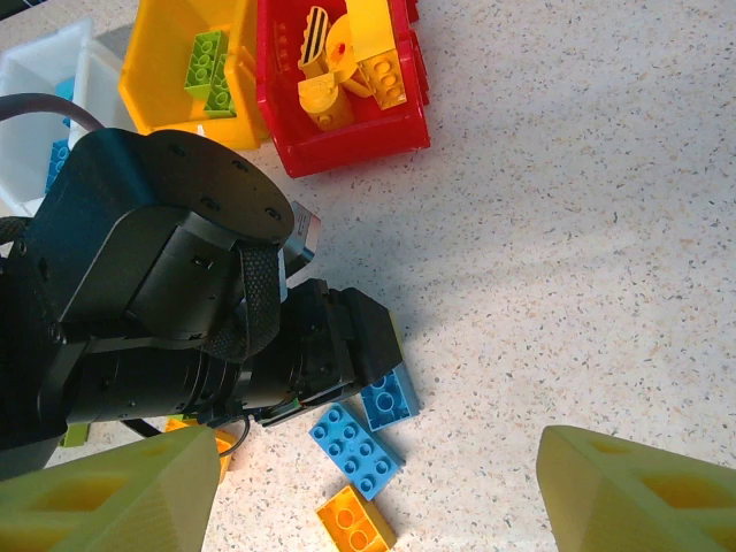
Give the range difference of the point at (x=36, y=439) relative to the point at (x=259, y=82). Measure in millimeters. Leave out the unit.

-203

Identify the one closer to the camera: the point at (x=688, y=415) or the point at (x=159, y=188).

point at (x=159, y=188)

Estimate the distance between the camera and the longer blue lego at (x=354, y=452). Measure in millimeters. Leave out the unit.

313

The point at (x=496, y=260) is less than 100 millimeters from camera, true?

No.

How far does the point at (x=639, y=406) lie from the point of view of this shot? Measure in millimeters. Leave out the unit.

281

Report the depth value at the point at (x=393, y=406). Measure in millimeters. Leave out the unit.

308

